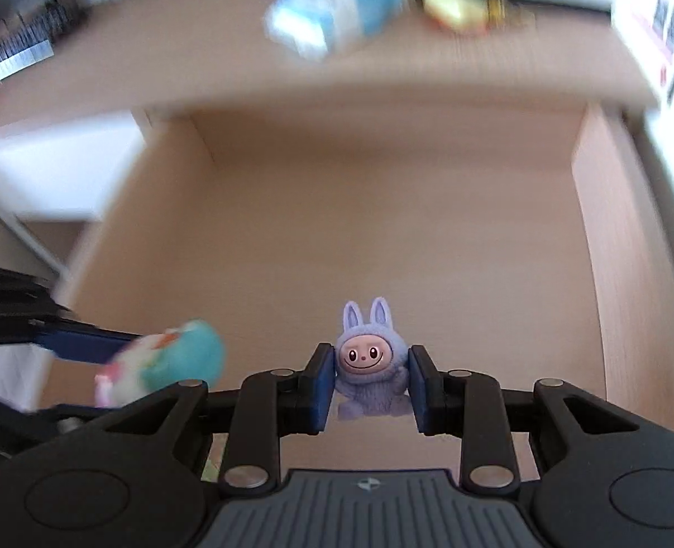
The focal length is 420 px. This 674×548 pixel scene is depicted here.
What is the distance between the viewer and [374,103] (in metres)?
0.341

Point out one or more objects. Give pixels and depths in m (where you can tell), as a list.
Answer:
- drawer (391, 226): 0.365 m
- blue-white packet (334, 13): 0.296 m
- pig (167, 361)
- purple bunny figurine (368, 364): 0.119 m
- yellow-red packet (460, 8): 0.294 m
- keyboard (6, 51)

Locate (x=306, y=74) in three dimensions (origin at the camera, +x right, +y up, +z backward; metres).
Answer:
(-0.028, 0.163, -0.313)

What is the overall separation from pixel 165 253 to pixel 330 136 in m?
0.193

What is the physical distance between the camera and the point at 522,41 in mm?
281

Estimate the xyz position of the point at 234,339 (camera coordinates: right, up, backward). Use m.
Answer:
(-0.087, -0.055, -0.341)

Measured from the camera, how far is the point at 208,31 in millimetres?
428

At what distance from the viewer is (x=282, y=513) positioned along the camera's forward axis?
0.174 feet

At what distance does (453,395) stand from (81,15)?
103.4cm

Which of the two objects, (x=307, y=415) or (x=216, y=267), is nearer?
(x=307, y=415)

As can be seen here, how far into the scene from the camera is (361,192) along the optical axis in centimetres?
39.1

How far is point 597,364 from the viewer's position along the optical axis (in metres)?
0.259

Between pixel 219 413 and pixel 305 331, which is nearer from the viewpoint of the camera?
pixel 219 413

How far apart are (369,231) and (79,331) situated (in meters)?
0.254

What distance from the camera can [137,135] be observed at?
1.242 feet

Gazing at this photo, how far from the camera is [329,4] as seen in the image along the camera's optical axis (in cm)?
29.7

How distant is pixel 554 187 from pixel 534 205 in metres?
0.032
